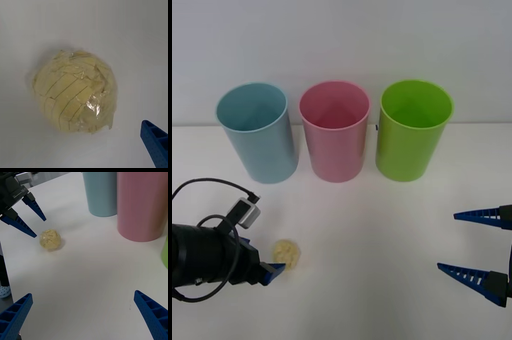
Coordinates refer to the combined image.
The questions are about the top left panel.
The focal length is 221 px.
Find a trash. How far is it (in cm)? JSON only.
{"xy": [75, 90], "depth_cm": 14.7}
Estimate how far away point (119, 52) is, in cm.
21.7
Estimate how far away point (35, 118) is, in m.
0.200
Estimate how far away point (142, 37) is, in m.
0.222
